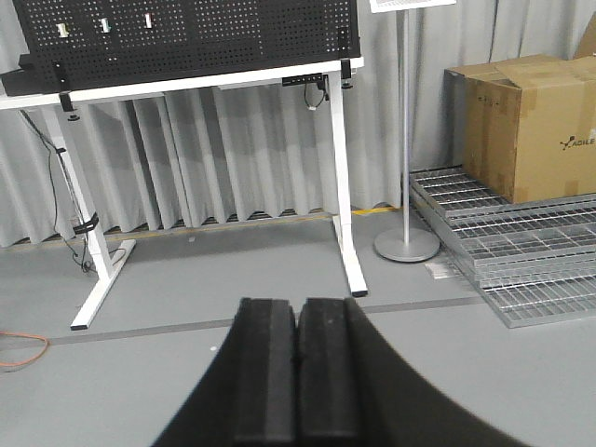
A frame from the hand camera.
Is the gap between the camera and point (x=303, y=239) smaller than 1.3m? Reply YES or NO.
NO.
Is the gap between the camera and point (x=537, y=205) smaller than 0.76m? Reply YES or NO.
NO.
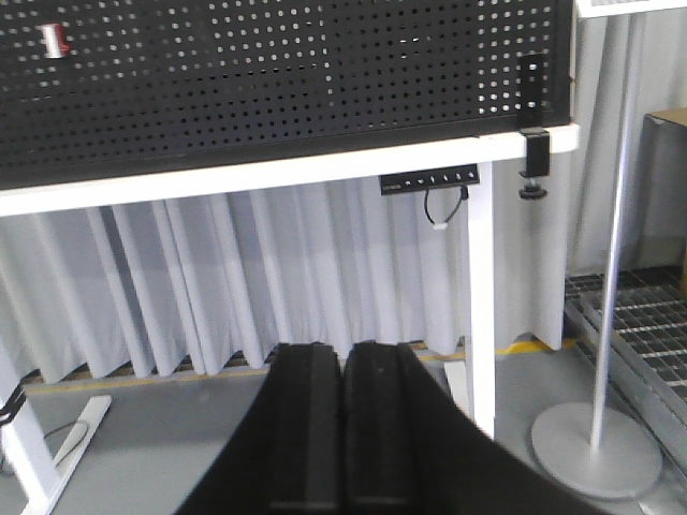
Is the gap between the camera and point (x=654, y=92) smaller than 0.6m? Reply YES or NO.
NO.
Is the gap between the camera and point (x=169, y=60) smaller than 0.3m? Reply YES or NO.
NO.
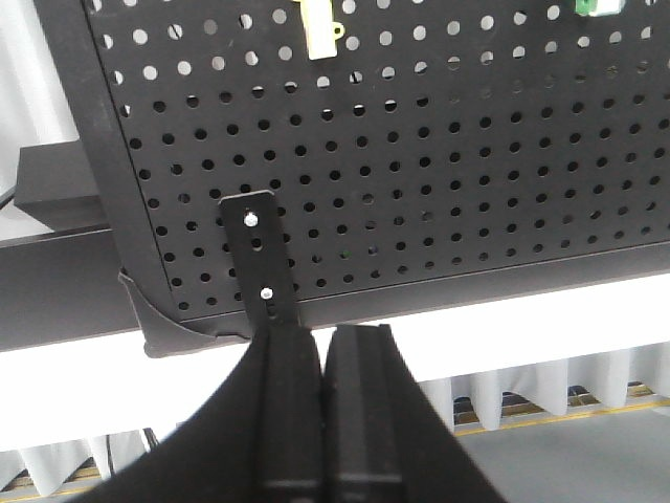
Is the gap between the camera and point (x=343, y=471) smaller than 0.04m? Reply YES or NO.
NO.
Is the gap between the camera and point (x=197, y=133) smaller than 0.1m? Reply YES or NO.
NO.
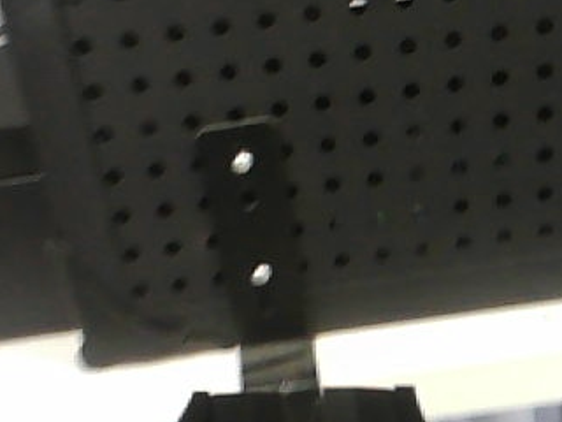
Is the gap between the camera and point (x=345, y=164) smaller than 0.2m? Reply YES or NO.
NO.
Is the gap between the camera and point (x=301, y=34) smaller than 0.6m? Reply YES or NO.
YES.
